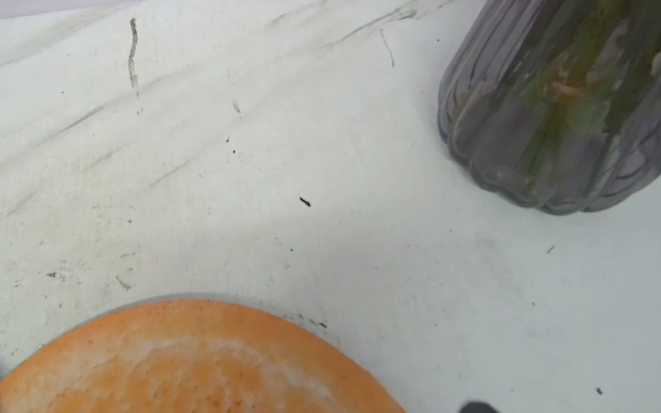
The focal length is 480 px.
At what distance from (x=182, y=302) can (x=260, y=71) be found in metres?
0.166

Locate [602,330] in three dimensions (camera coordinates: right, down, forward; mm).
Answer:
(115, 49, 255)

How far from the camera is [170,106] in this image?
29.6 cm

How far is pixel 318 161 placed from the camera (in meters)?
0.286

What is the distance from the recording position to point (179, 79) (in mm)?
310

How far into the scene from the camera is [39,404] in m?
0.187

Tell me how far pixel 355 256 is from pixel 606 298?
0.113 metres

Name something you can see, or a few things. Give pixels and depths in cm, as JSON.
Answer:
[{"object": "tabletop", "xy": [207, 155], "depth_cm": 27.7}]

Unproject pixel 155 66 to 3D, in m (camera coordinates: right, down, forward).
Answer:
(-0.123, -0.092, 0.313)

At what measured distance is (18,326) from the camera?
0.207m

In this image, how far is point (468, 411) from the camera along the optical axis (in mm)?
104

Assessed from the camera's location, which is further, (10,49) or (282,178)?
(10,49)

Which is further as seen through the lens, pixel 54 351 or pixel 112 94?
pixel 112 94

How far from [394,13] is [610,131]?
0.179m

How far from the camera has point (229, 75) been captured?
1.043ft

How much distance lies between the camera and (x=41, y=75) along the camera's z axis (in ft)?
0.976

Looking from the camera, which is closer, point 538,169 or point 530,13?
point 530,13

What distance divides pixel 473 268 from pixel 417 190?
1.87 inches
